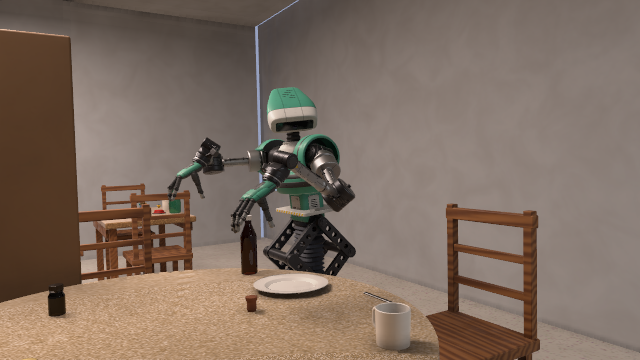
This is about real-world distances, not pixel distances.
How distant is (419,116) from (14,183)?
3.307 meters

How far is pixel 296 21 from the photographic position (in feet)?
20.109

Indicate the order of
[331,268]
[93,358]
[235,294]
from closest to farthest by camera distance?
[93,358] → [235,294] → [331,268]

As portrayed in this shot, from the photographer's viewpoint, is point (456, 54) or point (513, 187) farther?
point (456, 54)

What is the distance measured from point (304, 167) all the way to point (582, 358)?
2.263 metres

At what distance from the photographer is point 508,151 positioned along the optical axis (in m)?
3.476

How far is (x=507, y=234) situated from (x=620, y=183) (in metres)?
0.891

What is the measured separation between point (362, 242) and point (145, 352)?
4092mm

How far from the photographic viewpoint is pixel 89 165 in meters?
5.852

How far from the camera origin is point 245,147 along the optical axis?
692.9 centimetres

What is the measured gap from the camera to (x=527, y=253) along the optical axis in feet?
5.715

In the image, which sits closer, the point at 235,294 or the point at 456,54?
the point at 235,294

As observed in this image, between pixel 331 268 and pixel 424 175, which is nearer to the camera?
pixel 331 268

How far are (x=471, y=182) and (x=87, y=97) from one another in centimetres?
471.1

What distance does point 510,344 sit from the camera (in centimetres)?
170.5

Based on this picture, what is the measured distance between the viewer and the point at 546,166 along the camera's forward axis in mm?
3223

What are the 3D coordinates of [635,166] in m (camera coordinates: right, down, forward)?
(1.851, -0.079, 2.746)

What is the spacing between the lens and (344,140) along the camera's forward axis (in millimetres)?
5300

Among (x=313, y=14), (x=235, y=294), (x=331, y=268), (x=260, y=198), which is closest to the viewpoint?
(x=260, y=198)

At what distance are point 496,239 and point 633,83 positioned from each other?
4.658 feet

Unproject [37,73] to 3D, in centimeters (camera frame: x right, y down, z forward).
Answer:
(-104.9, -39.5, 173.8)

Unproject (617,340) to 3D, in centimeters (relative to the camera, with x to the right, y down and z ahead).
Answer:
(182.6, 98.5, 287.3)

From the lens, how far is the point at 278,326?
1252 millimetres
